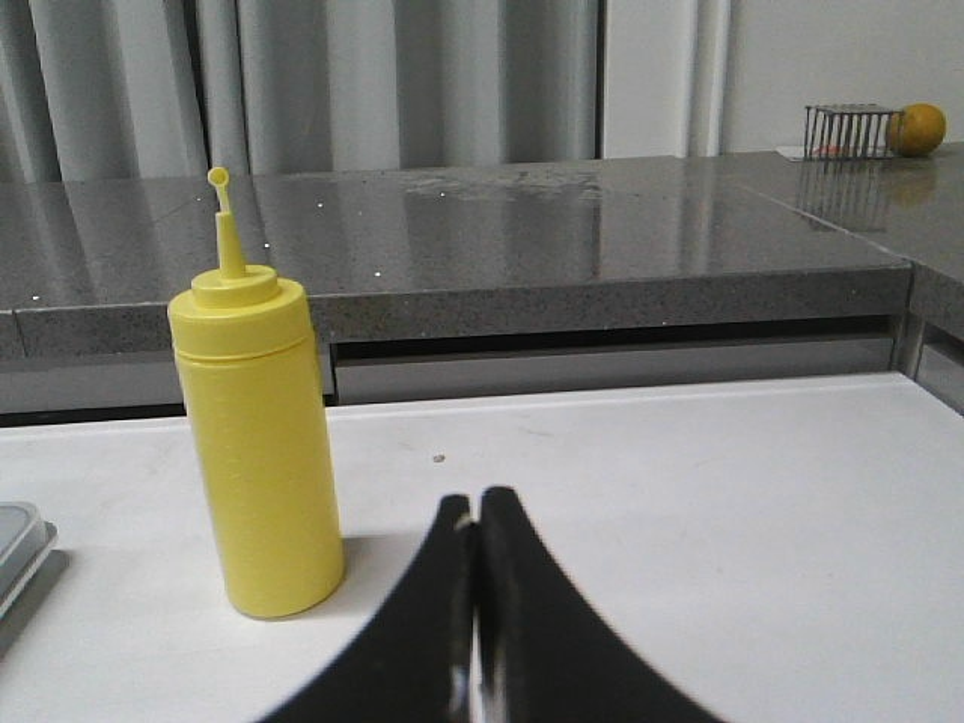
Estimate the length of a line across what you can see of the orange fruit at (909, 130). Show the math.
Real size ≈ 7.9 cm
Edges: (887, 130), (946, 130)
Apparent size = 946 − 887 = 59 px
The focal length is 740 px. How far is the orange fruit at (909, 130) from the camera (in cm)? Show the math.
Depth = focal length × real size ÷ apparent size = 740 × 7.9 ÷ 59 = 99.1 cm
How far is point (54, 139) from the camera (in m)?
1.134
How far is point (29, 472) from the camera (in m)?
0.528
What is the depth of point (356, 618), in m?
0.384
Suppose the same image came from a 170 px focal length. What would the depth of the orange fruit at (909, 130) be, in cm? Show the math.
Depth = focal length × real size ÷ apparent size = 170 × 7.9 ÷ 59 = 22.8 cm
